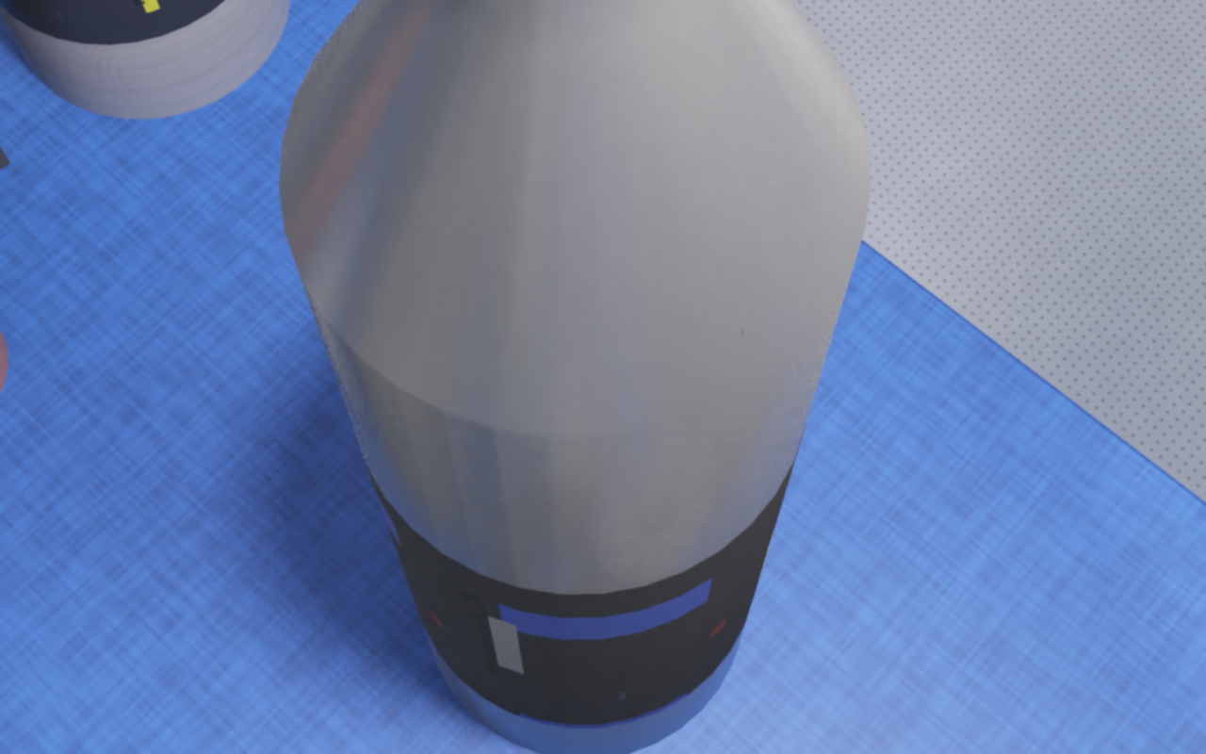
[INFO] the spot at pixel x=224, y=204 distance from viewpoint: 51 cm
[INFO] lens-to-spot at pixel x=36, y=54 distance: 51 cm
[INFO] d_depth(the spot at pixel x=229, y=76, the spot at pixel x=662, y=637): 18 cm
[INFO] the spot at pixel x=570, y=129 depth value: 20 cm
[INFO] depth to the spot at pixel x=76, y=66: 50 cm
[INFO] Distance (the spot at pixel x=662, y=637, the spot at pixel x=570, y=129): 17 cm
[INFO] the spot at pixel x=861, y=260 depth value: 51 cm
